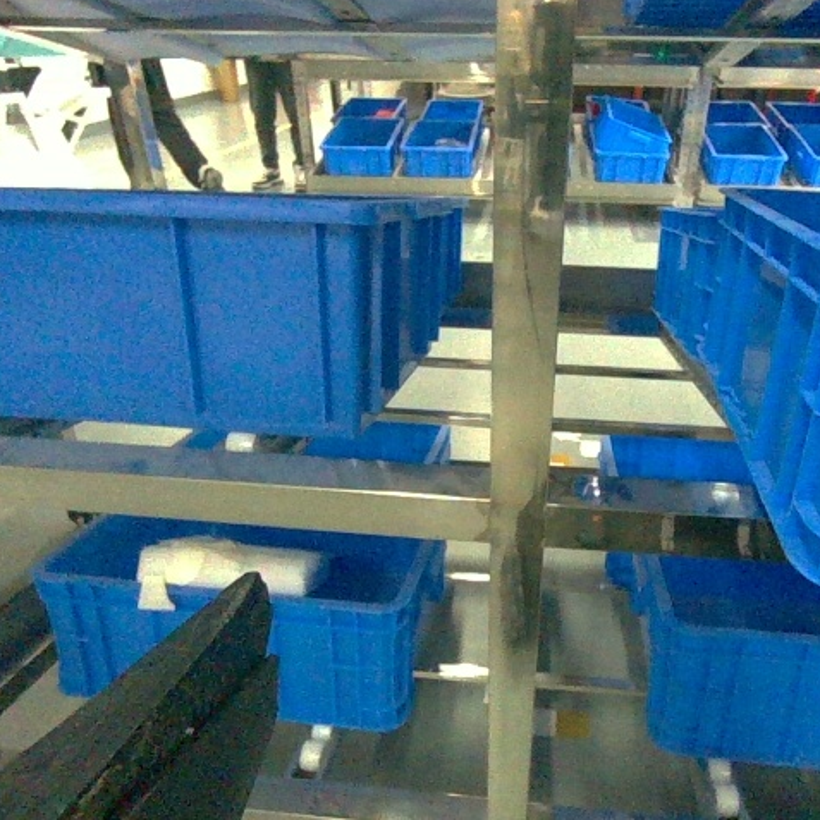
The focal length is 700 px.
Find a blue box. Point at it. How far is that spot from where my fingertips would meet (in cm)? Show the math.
Where the fingertips would meet: pixel (562, 582), depth ~ 10.0 cm
Blue box: pixel (232, 312), depth ~ 49.7 cm
Forward = object depth - fingertip depth = 49.7 - 10.0 = 39.7 cm
Right of the fingertips ~ -20.2 cm
Down from the fingertips ~ -10.5 cm
Total distance = sqrt(forward**2 + right**2 + down**2) = sqrt(39.7**2 + (-20.2)**2 + (-10.5)**2) = 45.8 cm
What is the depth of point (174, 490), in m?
0.500
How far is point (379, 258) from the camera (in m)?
0.516
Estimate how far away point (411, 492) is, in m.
0.486
